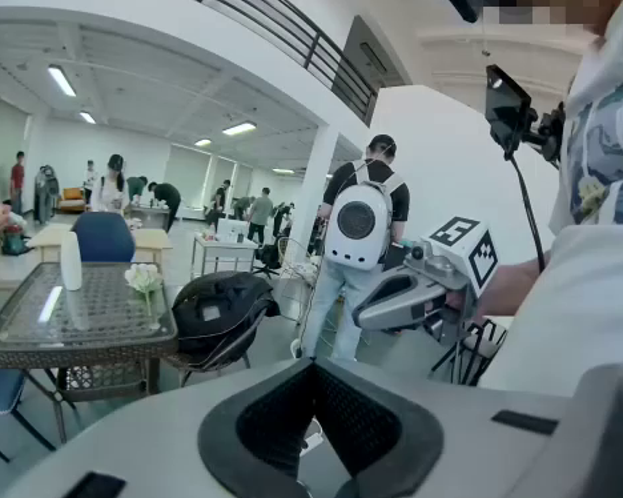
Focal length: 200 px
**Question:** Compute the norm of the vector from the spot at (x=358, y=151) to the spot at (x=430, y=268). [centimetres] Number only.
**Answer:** 376

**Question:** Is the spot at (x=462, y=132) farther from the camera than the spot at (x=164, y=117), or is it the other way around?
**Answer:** spot at (x=164, y=117)

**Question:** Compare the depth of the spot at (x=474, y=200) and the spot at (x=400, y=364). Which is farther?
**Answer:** spot at (x=474, y=200)

